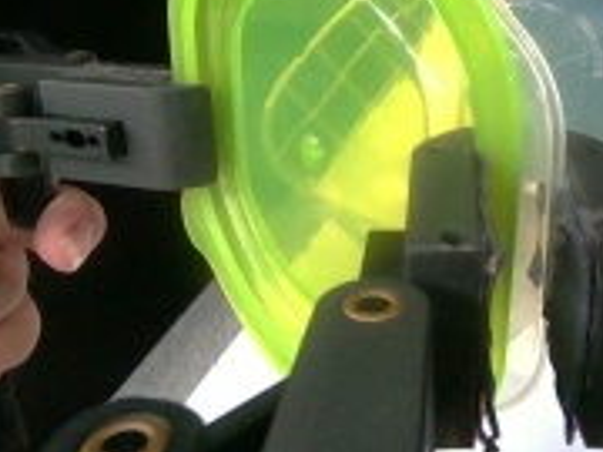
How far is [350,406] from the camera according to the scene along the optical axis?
5.9cm

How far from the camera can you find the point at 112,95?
0.544 ft

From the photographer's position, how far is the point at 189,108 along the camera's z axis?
0.553 ft

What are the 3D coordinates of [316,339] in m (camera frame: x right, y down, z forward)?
(0.002, 0.010, 0.069)

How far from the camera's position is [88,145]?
0.167 metres

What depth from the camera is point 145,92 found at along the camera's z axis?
163 mm

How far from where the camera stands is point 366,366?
0.208ft

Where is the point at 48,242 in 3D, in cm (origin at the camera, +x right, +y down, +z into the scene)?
(-6.9, 0.4, 22.1)

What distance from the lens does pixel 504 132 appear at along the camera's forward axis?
0.318 feet

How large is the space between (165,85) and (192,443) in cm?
12.1

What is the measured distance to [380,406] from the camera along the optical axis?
58 mm

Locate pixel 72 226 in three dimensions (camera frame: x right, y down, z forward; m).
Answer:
(-0.063, -0.001, 0.222)

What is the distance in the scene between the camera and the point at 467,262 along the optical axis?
75 mm
